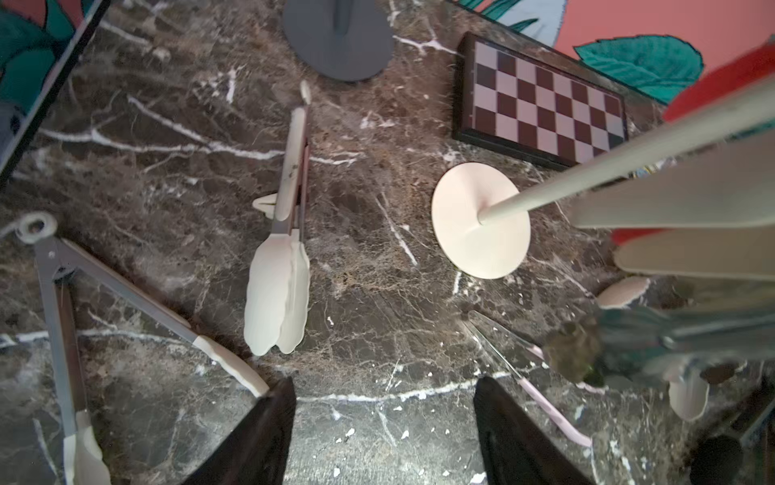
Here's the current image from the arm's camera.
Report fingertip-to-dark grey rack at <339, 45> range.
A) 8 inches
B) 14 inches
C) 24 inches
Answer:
B
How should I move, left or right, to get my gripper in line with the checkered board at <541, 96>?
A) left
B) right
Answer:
B
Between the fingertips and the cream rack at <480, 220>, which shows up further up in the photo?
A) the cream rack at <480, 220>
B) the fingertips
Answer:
A
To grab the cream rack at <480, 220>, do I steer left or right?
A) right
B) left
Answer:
A
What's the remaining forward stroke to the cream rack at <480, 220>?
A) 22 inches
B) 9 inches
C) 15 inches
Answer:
B
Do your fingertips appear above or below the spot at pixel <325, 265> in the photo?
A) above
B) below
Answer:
B
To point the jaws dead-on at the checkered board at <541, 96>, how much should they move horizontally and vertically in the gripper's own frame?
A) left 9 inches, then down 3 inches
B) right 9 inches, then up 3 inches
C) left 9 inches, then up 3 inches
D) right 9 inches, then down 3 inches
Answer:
B
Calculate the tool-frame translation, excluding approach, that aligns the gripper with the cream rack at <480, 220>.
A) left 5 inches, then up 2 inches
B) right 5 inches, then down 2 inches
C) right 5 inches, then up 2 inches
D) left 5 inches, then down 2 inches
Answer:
B
